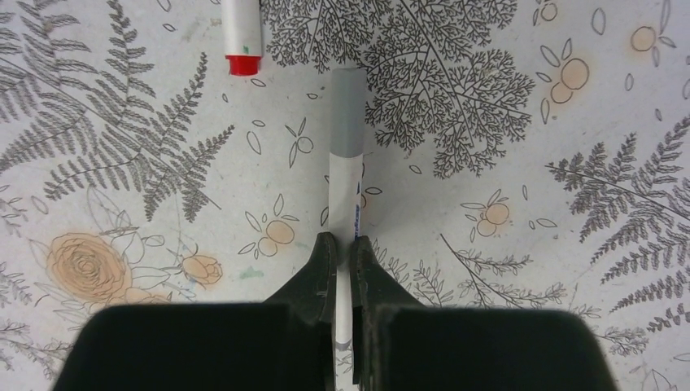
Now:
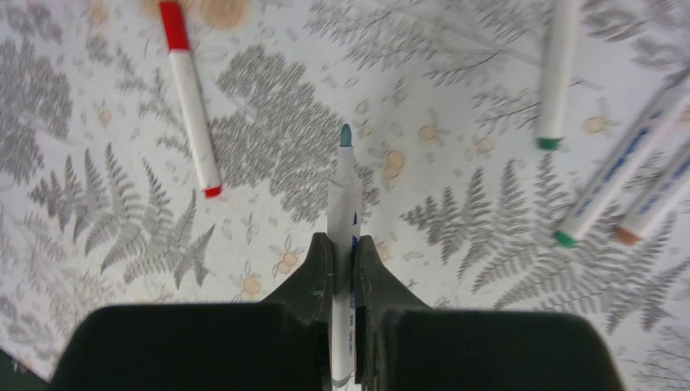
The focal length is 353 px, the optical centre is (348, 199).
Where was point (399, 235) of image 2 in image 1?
[533, 192]
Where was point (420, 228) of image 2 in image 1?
[569, 187]
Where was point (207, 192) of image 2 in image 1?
[235, 63]
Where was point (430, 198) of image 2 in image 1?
[601, 145]
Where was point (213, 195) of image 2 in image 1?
[244, 72]
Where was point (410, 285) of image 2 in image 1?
[521, 263]
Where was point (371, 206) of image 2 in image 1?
[510, 142]
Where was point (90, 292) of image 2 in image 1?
out of view
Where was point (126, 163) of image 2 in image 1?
out of view
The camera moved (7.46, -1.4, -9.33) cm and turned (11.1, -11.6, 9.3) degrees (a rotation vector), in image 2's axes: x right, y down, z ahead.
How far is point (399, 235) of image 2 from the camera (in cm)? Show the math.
In image 1: (533, 192)
Lens distortion: small
With the camera's turn undone = (533, 192) rotated by (-11.1, 11.6, -9.3) degrees = (640, 224)
Parallax in x = 640 − 399 = 241 px
Pixels from centre = 640 − 348 = 292 px
Depth = (focal length × move right − pixels from centre × move ahead) / parallax = (353 × 7.46 − 292 × (-9.33)) / 241 = (2633.38 − (-2724.36)) / 241 = 5357.74 / 241 = 22.2 cm
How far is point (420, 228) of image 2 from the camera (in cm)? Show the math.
In image 1: (569, 187)
Lens distortion: small
With the camera's turn undone = (569, 187) rotated by (-11.1, 11.6, -9.3) degrees = (685, 211)
Parallax in x = 685 − 420 = 265 px
Pixels from centre = 685 − 348 = 337 px
Depth = (focal length × move right − pixels from centre × move ahead) / parallax = (353 × 7.46 − 337 × (-9.33)) / 265 = (2633.38 − (-3144.21)) / 265 = 5777.59 / 265 = 21.8 cm
